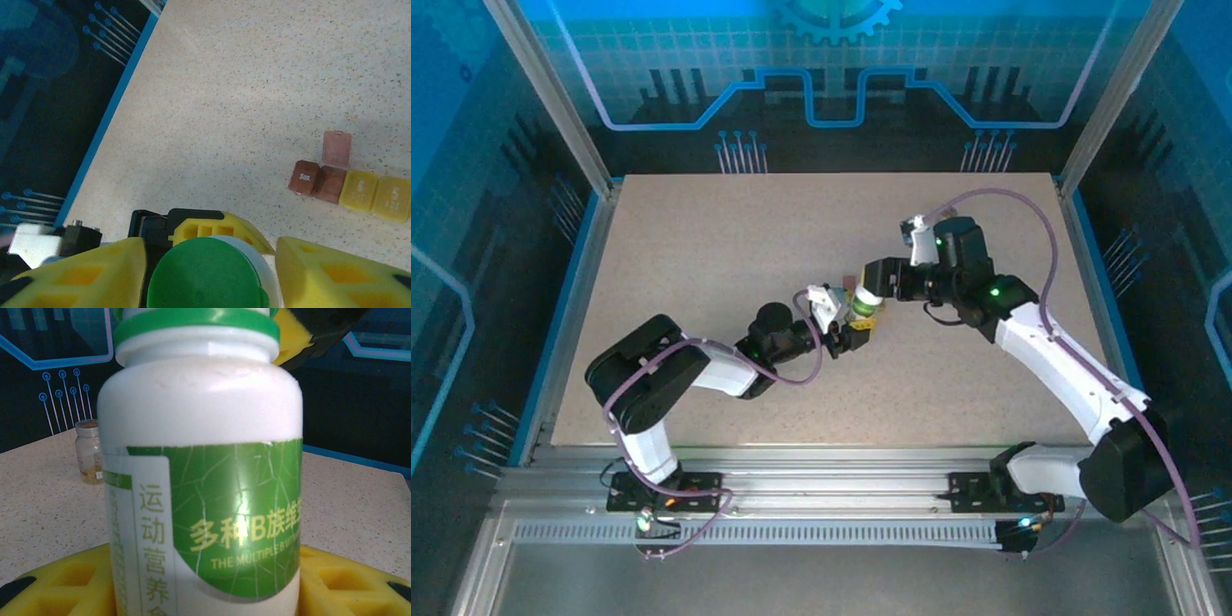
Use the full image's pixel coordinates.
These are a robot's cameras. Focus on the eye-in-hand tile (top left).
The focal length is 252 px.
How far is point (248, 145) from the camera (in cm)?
38.4
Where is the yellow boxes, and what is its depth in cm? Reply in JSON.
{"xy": [379, 196], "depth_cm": 24.1}
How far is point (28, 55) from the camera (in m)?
0.578
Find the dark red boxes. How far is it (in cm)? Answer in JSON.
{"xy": [313, 178], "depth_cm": 28.5}
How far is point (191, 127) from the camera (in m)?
0.474
